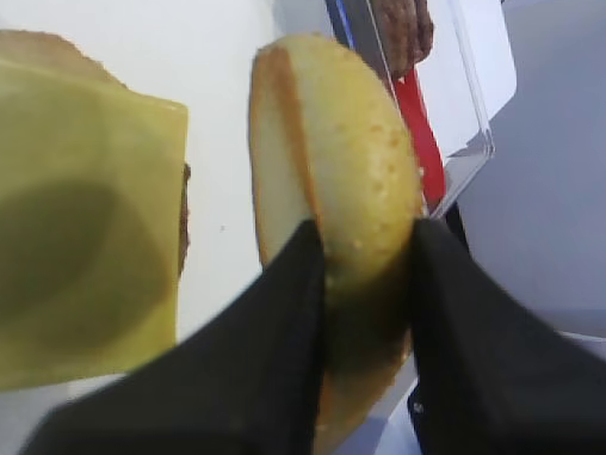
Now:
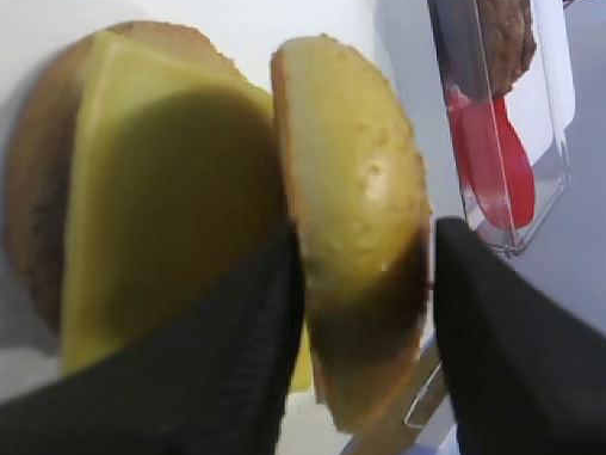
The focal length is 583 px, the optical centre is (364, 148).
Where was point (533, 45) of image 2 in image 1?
[431, 26]
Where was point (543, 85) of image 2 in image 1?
[460, 64]
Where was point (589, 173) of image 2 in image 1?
[562, 146]
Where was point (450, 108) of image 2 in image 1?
hidden
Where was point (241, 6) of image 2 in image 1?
[118, 10]
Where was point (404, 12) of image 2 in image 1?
[302, 3]
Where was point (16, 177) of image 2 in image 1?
out of view
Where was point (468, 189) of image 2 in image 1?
hidden
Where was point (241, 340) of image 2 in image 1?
on the gripper
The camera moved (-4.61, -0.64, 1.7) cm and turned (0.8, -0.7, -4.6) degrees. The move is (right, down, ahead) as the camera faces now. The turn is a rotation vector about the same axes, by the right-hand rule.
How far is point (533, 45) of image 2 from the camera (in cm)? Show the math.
Same point in image 1: (431, 26)
Lens distortion: small
Without the rotation = (431, 26) rotated by (-0.8, 0.7, 4.6) degrees = (447, 40)
Parallax in x = 447 - 533 = -86 px
Pixels from centre = 447 - 364 = 83 px
Depth = (focal length * move right - pixels from centre * move ahead) / parallax = (583 * (-4.61) - 83 * 1.7) / (-86) = (-2687.63 - 141.1) / (-86) = -2828.73 / (-86) = 32.9 cm
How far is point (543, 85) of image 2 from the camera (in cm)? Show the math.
Same point in image 1: (460, 64)
Lens distortion: small
Without the rotation = (460, 64) rotated by (-0.8, 0.7, 4.6) degrees = (473, 80)
Parallax in x = 473 - 543 = -70 px
Pixels from centre = 473 - 364 = 109 px
Depth = (focal length * move right - pixels from centre * move ahead) / parallax = (583 * (-4.61) - 109 * 1.7) / (-70) = (-2687.63 - 185.3) / (-70) = -2872.93 / (-70) = 41.0 cm
